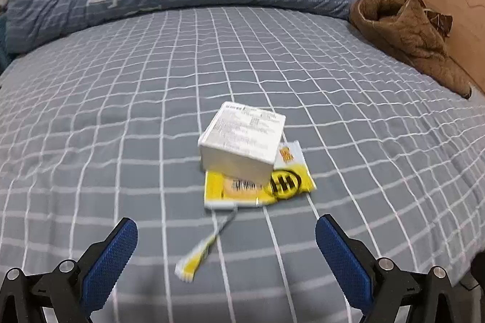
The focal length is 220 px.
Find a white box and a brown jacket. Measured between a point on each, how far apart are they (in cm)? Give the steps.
White box: pixel (238, 145), depth ≈ 20.0 cm
Brown jacket: pixel (390, 16), depth ≈ 44.6 cm
Difference across the image ≈ 68.3 cm
Depth difference = 44.6 - 20.0 = 24.6 cm
Straight-line distance = sqrt(difference across the image^2 + depth difference^2) = sqrt(68.3^2 + 24.6^2) = 72.6 cm
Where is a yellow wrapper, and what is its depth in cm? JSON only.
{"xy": [290, 179], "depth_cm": 22.2}
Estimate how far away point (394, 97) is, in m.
0.34
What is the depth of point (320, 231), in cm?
10.4
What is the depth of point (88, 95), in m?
0.33
